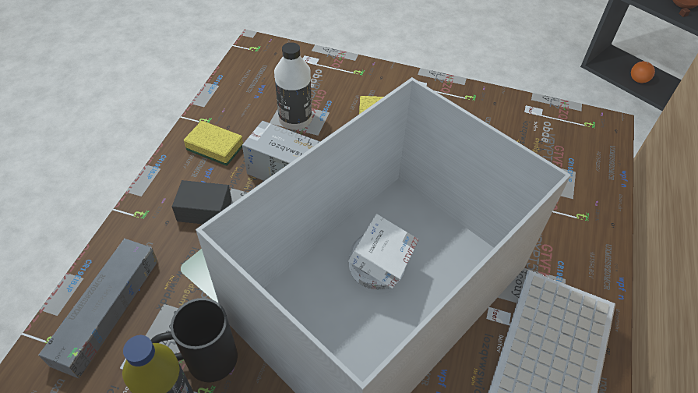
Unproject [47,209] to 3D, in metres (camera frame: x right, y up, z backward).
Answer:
(-0.902, -0.039, -1.728)

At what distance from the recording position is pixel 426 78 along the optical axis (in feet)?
3.831

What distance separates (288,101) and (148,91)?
4.053 ft

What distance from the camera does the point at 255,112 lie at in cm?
109.2

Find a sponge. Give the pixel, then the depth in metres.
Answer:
(213, 143), 1.003 metres

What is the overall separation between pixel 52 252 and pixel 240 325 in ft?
3.640

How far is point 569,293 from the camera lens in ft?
2.788

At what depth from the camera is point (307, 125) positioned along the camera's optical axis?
1.073 metres

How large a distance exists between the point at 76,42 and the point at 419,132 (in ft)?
6.062

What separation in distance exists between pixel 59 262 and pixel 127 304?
0.926 meters

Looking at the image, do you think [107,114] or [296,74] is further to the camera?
[107,114]

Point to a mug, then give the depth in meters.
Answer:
(199, 331), 0.782 meters

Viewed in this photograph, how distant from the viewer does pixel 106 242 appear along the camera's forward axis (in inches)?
35.46

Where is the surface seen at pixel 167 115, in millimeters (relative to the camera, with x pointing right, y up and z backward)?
(-625, 278, -1991)

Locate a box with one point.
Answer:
(384,251)

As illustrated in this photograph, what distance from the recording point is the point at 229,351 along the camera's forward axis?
0.741m

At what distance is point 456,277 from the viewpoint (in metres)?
0.875

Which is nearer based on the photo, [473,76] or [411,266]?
[411,266]

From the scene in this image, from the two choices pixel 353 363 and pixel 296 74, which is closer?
pixel 353 363

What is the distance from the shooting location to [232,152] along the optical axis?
1005 mm
